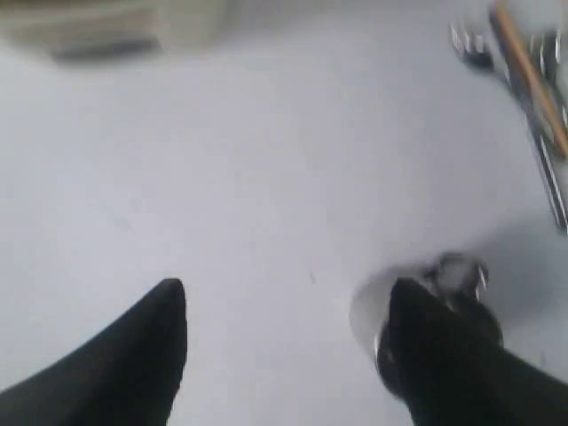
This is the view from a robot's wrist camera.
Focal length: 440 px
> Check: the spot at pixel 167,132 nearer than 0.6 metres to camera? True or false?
true
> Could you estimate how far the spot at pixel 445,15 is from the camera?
Maybe 0.364 metres.
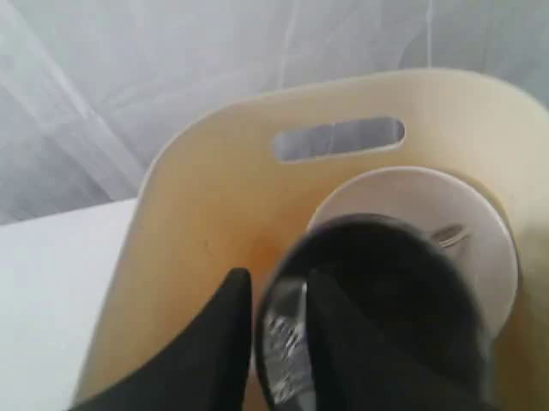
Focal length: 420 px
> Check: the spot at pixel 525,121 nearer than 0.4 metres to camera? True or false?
true
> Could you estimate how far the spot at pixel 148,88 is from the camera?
Maybe 0.396 metres.
